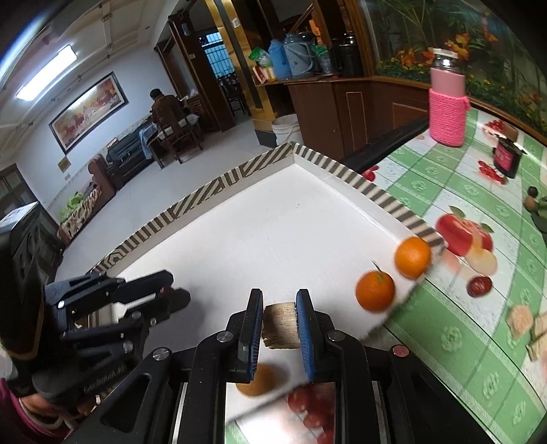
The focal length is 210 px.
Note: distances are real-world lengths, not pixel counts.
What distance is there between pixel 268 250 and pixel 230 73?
4.50 metres

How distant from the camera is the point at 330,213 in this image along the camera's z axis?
0.22 m

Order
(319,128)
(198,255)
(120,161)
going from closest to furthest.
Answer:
(198,255) < (319,128) < (120,161)

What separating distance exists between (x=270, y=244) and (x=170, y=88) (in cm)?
502.7

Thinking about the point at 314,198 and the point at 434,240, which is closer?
the point at 434,240

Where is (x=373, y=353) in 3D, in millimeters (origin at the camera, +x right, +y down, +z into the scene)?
(40, 45, 70)

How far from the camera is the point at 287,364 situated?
0.14m

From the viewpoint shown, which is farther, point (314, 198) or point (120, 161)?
point (120, 161)

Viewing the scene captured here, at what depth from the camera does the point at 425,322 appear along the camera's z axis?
0.427 ft

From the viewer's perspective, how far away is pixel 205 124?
320.8 cm

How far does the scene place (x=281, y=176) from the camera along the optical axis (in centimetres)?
27.3

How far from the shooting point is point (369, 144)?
12.29 inches

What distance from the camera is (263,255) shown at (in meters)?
0.20

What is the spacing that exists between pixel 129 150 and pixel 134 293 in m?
4.64

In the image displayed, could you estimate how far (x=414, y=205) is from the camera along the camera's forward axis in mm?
207

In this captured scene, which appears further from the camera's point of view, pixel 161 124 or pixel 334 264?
pixel 161 124

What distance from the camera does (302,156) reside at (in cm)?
25.9

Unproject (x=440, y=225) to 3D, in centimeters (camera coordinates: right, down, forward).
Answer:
(18.1, -1.9, 17.9)

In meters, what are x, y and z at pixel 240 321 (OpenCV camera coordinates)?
(-0.016, 0.036, 0.092)

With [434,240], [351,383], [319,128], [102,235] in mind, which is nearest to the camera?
[351,383]

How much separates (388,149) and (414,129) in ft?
0.41

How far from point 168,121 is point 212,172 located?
4.048ft

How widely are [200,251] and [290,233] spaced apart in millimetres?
102
